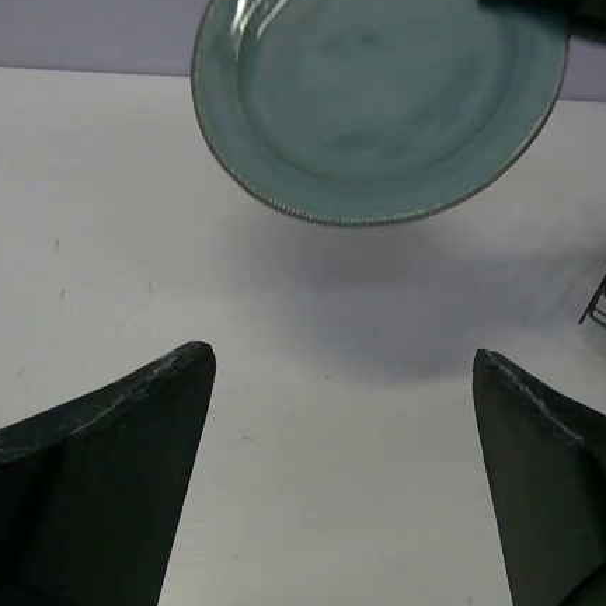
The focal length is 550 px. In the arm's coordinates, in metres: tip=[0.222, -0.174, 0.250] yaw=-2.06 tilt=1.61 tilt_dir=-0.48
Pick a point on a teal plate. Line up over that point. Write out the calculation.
Teal plate: pixel (366, 97)
Going straight down, the gripper lands at: (253, 585)
Error right in the picture ~ 0.016 m
Error up in the picture ~ 0.215 m
Picture right, in the arm's axes = (cos(yaw), sin(yaw)) = (cos(-2.06), sin(-2.06)) = (-0.470, -0.883)
Picture up, in the arm's axes = (-sin(yaw), cos(yaw)) = (0.883, -0.470)
Move = error right * picture right + error up * picture up = 0.016 * (-0.470, -0.883) + 0.215 * (0.883, -0.470) = (0.182, -0.115) m
Goal = tip + move = (0.222, -0.174) + (0.182, -0.115) = (0.404, -0.289) m
Distance to move = sqrt(0.182**2 + (-0.115)**2) = 0.215 m
Lined up already (within 0.02 m)? 0.215 >= 0.02, so no
